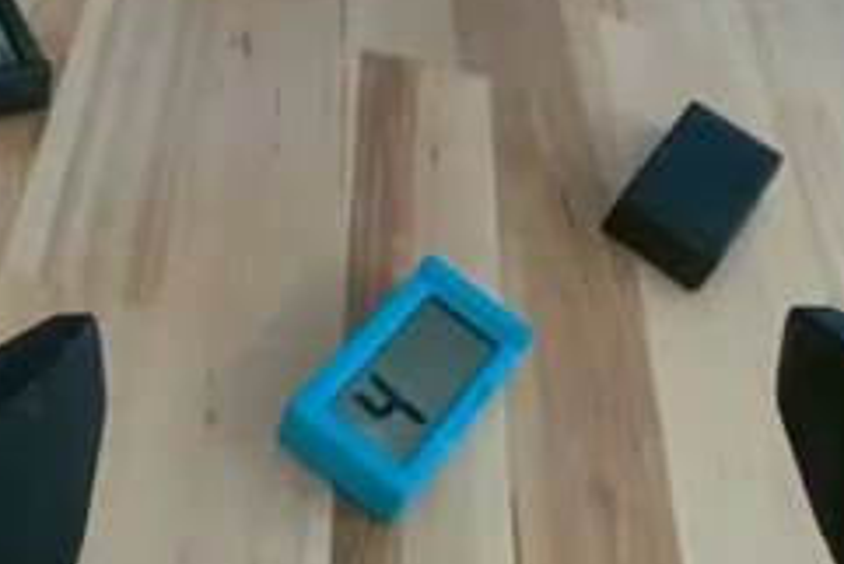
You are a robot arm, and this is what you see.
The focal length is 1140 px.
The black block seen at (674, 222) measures 3.3 cm across.
